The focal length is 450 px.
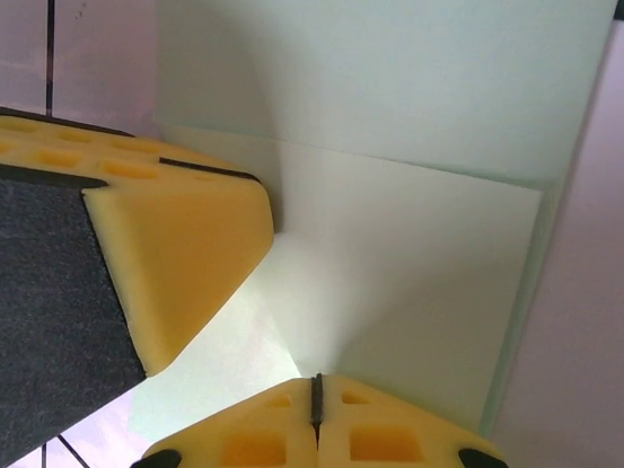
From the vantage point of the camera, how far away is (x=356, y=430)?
7.0cm

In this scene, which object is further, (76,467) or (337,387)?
(76,467)

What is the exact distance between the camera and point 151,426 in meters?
0.151

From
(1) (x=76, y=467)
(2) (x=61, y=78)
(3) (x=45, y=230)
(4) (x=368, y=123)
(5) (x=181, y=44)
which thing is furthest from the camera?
(1) (x=76, y=467)

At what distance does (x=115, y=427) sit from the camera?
165 millimetres

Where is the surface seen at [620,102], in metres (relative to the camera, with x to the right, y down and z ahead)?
(0.044, -0.019, 0.063)

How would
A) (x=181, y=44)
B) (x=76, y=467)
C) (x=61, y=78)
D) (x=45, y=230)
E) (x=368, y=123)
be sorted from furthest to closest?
(x=76, y=467) → (x=61, y=78) → (x=181, y=44) → (x=368, y=123) → (x=45, y=230)

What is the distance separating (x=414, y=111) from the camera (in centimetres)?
8.0

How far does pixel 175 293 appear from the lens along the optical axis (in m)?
0.077

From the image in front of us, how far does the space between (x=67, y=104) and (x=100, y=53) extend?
0.99 inches

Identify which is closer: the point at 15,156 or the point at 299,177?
the point at 15,156

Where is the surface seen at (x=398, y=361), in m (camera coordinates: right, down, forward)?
(0.018, 0.026, 0.092)

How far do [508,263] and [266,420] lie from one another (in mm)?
48

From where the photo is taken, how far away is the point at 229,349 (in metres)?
0.120

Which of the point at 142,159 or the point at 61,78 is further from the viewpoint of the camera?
the point at 61,78

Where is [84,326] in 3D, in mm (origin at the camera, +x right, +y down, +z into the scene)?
(-37, 15, 72)

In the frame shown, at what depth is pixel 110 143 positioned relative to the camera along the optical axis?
0.316 feet

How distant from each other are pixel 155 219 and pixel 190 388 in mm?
81

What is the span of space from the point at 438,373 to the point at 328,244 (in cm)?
3.4

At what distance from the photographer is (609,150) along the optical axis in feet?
0.213

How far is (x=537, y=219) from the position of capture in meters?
0.072

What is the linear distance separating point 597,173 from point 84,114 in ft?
0.440
